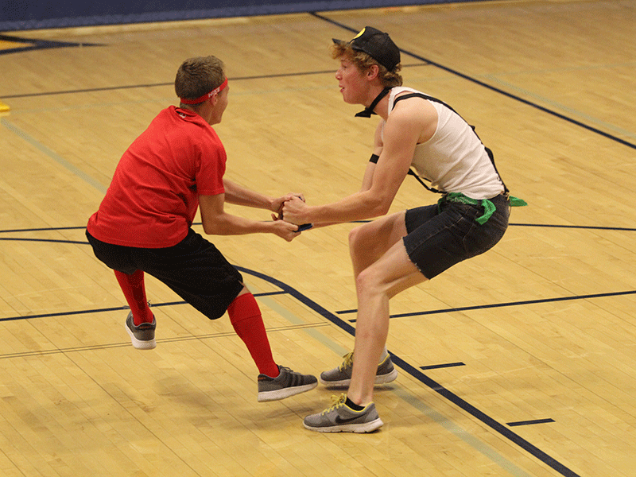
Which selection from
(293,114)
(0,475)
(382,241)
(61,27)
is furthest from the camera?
(61,27)

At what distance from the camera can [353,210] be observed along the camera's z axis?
8195 mm

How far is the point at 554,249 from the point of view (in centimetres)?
1232

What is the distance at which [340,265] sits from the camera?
38.8 ft

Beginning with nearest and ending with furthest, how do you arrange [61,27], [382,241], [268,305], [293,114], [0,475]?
1. [0,475]
2. [382,241]
3. [268,305]
4. [293,114]
5. [61,27]

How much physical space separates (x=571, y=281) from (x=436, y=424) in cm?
313

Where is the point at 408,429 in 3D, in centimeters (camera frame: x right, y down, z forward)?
(35, 74, 833)

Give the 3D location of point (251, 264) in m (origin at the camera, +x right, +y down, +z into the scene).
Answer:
(-0.37, 0.14, 11.84)

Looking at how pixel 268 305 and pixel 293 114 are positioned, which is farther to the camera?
pixel 293 114

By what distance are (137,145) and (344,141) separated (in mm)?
8427

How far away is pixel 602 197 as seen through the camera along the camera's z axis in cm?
1415

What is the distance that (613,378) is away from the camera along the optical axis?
30.2 feet

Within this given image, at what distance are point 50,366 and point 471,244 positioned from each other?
6.84 ft

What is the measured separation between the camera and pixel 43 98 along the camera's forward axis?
18.4 metres

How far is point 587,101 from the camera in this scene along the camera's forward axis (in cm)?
1888

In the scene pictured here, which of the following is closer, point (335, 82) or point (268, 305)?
point (268, 305)

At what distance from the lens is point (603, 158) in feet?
52.0

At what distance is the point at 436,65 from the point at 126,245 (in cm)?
1343

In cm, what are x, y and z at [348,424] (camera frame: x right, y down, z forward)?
(12, 71, 822)

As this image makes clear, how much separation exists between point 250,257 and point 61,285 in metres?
1.40

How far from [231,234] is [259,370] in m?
0.62

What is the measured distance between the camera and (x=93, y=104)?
1813 centimetres

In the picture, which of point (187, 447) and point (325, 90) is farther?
point (325, 90)
